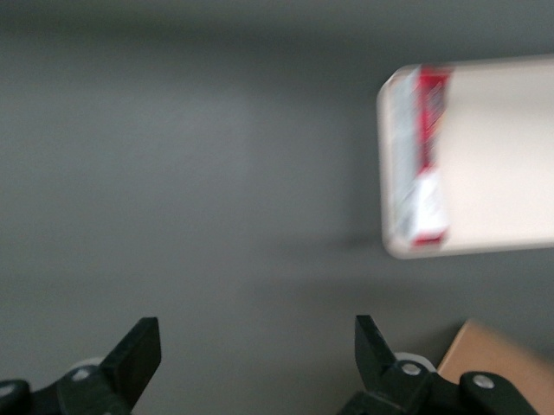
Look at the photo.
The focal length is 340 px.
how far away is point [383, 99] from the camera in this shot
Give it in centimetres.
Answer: 49.0
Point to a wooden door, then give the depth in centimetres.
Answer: Wooden door not visible.
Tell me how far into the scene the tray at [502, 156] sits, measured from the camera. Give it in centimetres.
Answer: 49.7
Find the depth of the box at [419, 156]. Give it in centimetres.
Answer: 42.4
